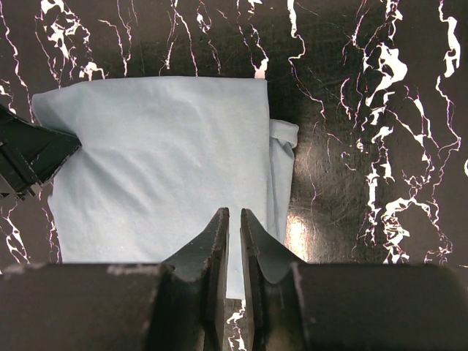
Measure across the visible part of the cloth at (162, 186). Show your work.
Actual size ≈ 25.7 cm
Endpoints: (54, 183), (289, 190)
Size in pixels = √((289 - 54)² + (190 - 183)²) = 235 px
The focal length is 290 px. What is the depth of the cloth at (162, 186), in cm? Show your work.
Distance from the camera = focal length · actual size / size in pixels = 290 · 25.7 / 235 = 31.7 cm
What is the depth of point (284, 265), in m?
0.076
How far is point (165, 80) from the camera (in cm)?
28.6
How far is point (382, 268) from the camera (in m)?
0.034
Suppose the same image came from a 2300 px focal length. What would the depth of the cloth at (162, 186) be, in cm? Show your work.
Distance from the camera = focal length · actual size / size in pixels = 2300 · 25.7 / 235 = 251.5 cm
